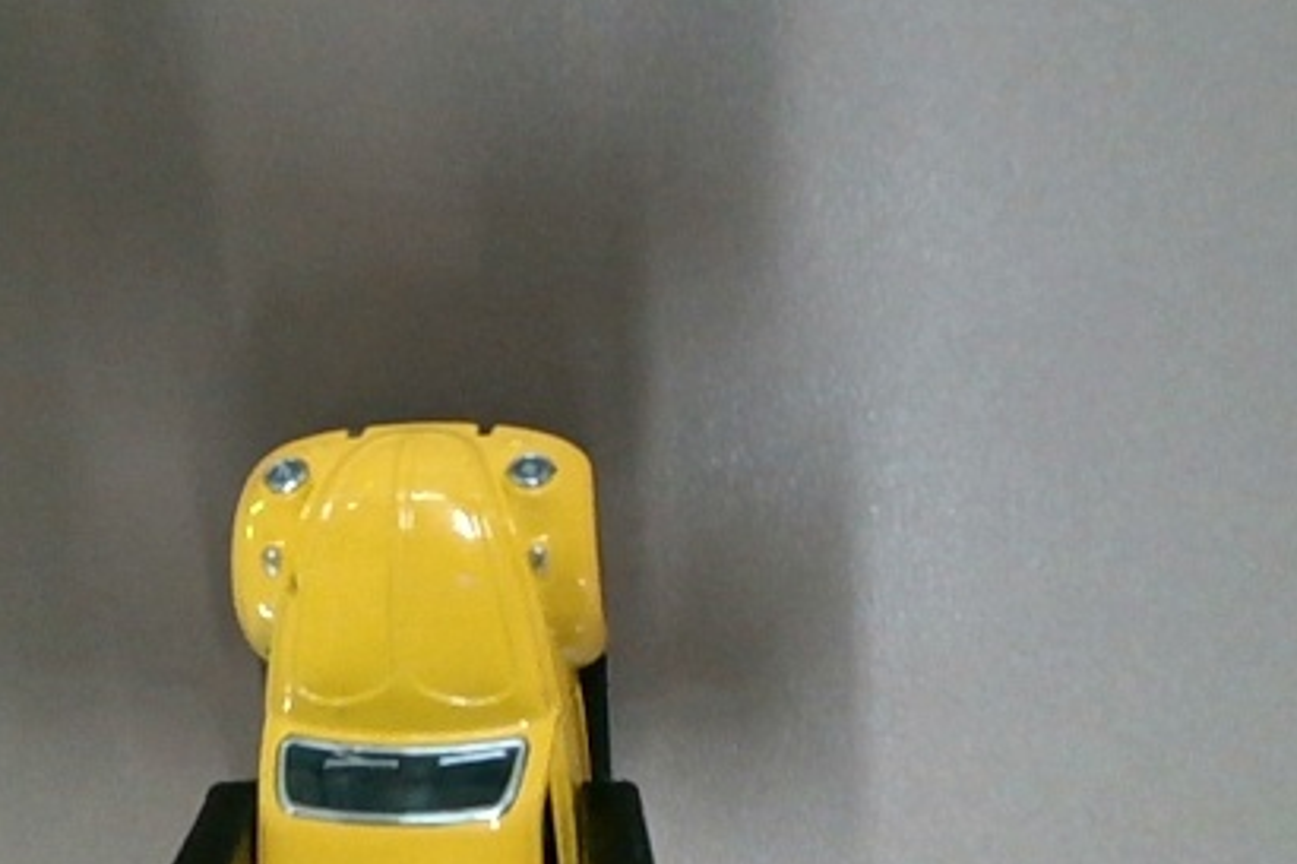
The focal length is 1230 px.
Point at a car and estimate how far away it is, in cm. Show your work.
Pixel: (412, 773)
Edge pixels: (260, 786), (580, 786)
Span in the image = 580 - 260 = 320 px
Physical span: about 3.5 cm
Depth = focal length * physical span / span in the image = 1230 * 3.5 / 320 = 13.5 cm
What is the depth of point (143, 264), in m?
0.168
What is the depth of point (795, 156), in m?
0.161
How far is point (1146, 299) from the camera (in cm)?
16.1
